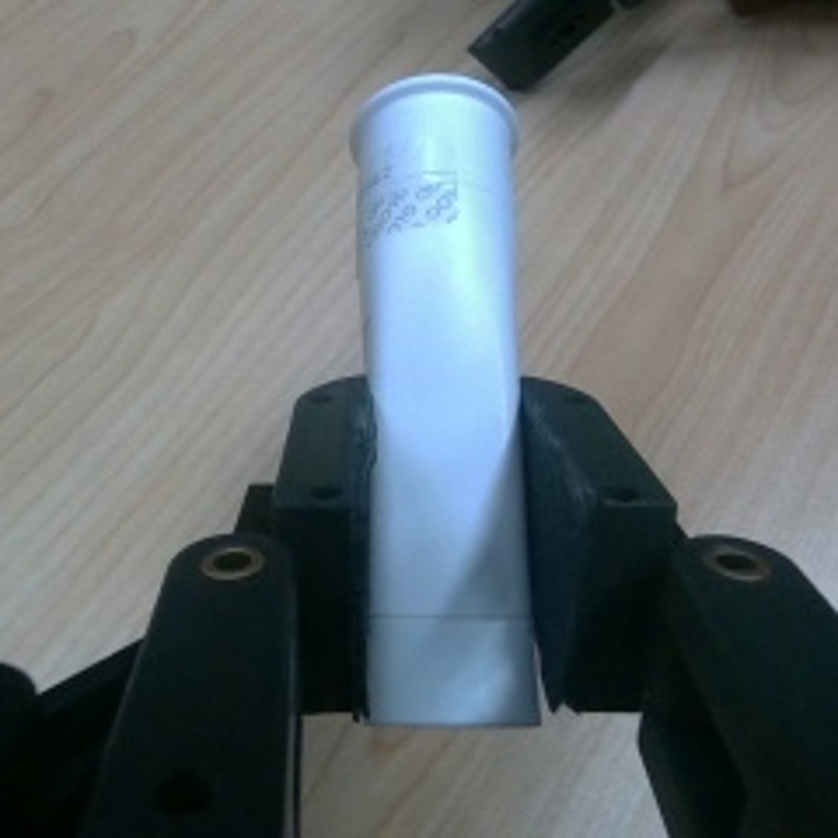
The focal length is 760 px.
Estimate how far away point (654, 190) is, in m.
0.23
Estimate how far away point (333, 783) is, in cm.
14.8
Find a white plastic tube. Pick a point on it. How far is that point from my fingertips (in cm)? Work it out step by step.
Where the fingertips would meet: at (439, 462), depth ≈ 11.2 cm
White plastic tube: at (438, 368), depth ≈ 9.6 cm
Ahead = object depth − fingertip depth = 9.6 − 11.2 = -1.6 cm
Right of the fingertips ≈ -0.2 cm
Down from the fingertips ≈ -1.3 cm
Distance = √(ahead² + right² + down²) = √((-1.6)² + (-0.2)² + (-1.3)²) = 2.1 cm
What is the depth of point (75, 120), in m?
0.26
